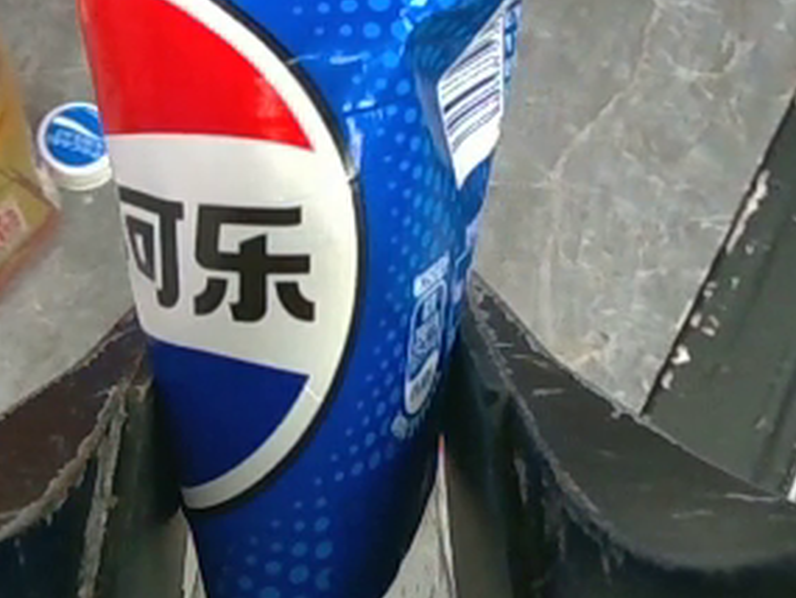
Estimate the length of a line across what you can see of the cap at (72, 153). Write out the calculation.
True size ≈ 3.2 cm
Edges: (63, 104), (80, 189)
Size in the image = √((80 − 63)² + (189 − 104)²) = 87 px
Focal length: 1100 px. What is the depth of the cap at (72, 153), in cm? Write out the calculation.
Distance = focal length × true size ÷ size in the image = 1100 × 3.2 ÷ 87 = 40.5 cm
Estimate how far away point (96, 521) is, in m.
0.076
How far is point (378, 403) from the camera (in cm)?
10.2
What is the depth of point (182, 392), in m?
0.103
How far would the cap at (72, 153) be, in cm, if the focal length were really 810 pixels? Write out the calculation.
Distance = focal length × true size ÷ size in the image = 810 × 3.2 ÷ 87 = 29.8 cm
